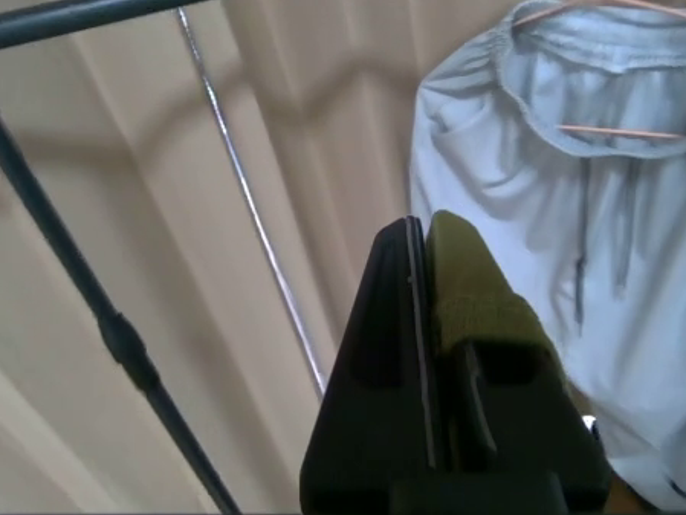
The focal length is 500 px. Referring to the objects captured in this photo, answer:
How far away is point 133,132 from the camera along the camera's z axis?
62.7cm

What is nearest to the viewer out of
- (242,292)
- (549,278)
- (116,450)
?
(549,278)

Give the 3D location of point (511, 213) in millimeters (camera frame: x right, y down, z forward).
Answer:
(224, -60, 649)

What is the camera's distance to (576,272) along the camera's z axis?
583 millimetres

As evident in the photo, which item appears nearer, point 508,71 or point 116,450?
point 508,71

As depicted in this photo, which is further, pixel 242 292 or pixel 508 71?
pixel 242 292

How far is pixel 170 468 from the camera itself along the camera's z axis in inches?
37.74

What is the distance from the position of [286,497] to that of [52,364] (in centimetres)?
57.1

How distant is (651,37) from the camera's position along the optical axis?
1.437 feet

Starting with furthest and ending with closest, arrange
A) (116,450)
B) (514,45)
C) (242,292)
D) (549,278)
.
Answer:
(116,450), (242,292), (549,278), (514,45)

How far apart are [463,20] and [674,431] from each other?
64.0cm

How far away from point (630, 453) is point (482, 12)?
69.0 centimetres

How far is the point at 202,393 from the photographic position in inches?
33.41

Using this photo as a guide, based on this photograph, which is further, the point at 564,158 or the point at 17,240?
the point at 17,240

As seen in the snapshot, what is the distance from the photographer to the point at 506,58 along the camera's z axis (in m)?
0.53

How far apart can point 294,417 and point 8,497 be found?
498mm

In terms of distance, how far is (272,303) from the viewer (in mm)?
746

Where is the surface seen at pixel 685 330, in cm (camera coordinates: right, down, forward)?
(38.1, 8.2, 52.6)

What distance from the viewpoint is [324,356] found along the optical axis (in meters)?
0.82

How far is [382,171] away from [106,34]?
0.35m

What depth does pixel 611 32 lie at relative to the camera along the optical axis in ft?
1.50

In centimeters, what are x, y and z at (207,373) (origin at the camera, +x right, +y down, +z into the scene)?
(-21.8, 18.8, 84.3)

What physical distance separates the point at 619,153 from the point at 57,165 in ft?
1.97
